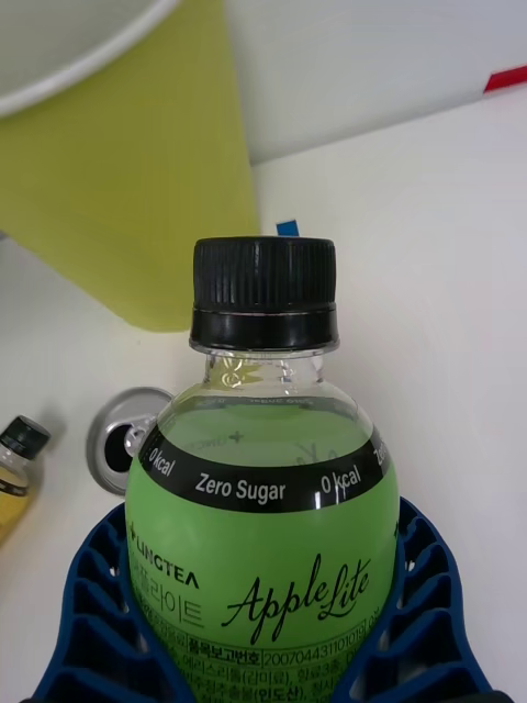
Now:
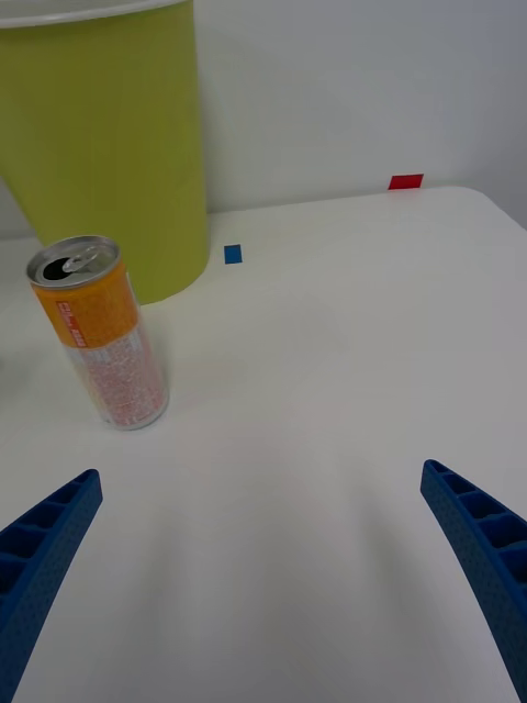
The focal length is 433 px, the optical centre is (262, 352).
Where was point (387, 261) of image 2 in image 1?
[485, 237]
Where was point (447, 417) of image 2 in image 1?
out of view
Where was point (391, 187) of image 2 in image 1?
[488, 88]
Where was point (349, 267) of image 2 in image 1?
[437, 251]
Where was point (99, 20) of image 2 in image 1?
[85, 82]
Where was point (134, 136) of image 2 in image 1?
[160, 190]
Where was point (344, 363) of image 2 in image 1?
[440, 411]
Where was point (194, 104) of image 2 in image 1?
[230, 100]
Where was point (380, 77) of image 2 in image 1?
out of view
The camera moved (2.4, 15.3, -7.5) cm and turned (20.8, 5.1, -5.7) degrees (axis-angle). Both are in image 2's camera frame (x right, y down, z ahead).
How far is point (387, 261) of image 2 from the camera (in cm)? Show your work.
Match in image 1: (485, 237)
Lens distortion: small
Corrected for the turn = (485, 237) rotated by (-20.8, -5.1, 5.7) degrees = (436, 418)
Shift in y = 418 - 261 = 157 px
Pixels from centre = 418 - 352 = 66 px
Depth = (focal length * move down - pixels from centre * move ahead) / shift = (433 * 15.3 - 66 * (-7.5)) / 157 = (6624.9 - (-495)) / 157 = 7119.9 / 157 = 45.3 cm
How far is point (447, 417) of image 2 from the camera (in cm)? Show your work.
Match in image 1: out of view, so can't triangulate
Depth ≈ 31.1 cm
